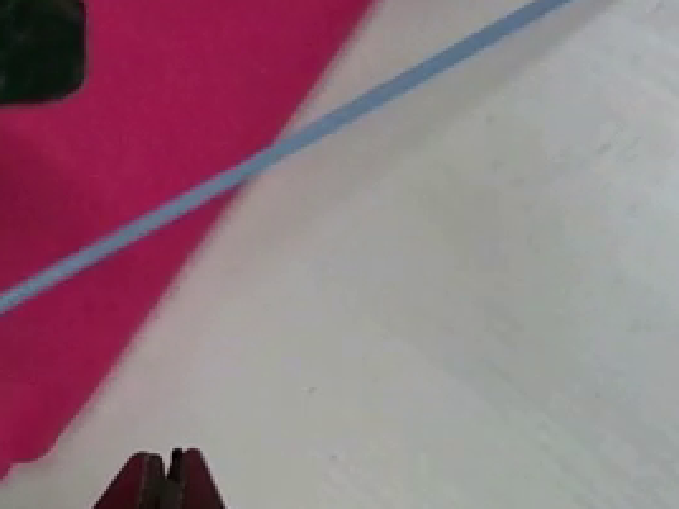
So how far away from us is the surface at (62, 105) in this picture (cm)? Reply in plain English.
Seen from the camera, the surface at (62, 105) lies at a depth of 30.1 cm.

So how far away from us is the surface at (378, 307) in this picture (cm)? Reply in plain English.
Seen from the camera, the surface at (378, 307) lies at a depth of 29.6 cm.

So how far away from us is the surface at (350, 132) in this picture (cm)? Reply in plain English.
Seen from the camera, the surface at (350, 132) lies at a depth of 30.0 cm.

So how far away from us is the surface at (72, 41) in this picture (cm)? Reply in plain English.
Seen from the camera, the surface at (72, 41) lies at a depth of 14.6 cm.

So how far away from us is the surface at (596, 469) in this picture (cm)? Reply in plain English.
Seen from the camera, the surface at (596, 469) lies at a depth of 28.4 cm.

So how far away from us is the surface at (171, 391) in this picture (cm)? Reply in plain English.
Seen from the camera, the surface at (171, 391) lies at a depth of 30.3 cm.

